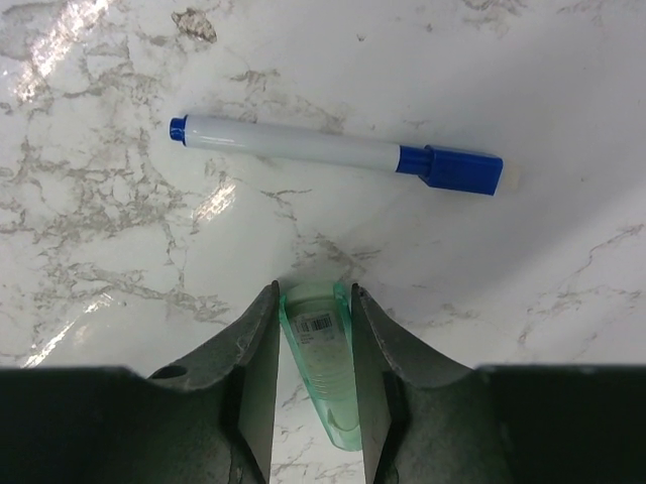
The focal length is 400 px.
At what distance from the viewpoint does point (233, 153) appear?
13.0cm

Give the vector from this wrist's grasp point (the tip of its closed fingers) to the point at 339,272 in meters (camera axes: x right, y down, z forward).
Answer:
(0.009, -0.009, 0.002)

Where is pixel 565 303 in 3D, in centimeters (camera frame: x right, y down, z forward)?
(10.2, 2.5, 16.4)

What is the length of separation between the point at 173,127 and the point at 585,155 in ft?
0.46

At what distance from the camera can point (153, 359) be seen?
6.36 inches

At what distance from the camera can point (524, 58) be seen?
124 millimetres

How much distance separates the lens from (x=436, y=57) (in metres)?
0.12

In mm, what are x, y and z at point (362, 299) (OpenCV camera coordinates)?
(14, 19, 130)

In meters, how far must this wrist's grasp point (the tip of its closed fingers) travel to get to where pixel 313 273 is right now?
0.009

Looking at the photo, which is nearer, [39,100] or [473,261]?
[39,100]

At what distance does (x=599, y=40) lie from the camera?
12.4 cm

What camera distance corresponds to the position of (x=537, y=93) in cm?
12.9

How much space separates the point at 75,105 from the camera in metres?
0.12

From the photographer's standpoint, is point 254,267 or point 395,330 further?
point 254,267

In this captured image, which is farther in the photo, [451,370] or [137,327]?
[137,327]

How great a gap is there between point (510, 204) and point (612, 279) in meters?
0.06

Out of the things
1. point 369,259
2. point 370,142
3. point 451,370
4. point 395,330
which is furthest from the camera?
point 369,259

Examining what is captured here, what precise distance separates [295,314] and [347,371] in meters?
0.03

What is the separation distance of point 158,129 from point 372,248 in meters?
0.08

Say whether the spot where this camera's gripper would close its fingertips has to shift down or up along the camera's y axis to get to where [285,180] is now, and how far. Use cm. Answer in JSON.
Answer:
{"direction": "up", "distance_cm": 4.2}

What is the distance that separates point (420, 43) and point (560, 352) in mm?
144

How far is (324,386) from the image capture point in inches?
5.97

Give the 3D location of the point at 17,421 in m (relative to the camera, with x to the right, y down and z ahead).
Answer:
(-0.024, 0.014, 0.031)

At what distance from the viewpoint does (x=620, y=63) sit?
0.13m

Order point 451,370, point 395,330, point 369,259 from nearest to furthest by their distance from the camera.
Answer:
point 451,370, point 395,330, point 369,259

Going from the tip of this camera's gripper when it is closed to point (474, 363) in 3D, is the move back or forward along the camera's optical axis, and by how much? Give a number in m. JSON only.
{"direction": "forward", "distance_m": 0.024}

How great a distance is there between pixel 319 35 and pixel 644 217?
0.14 m
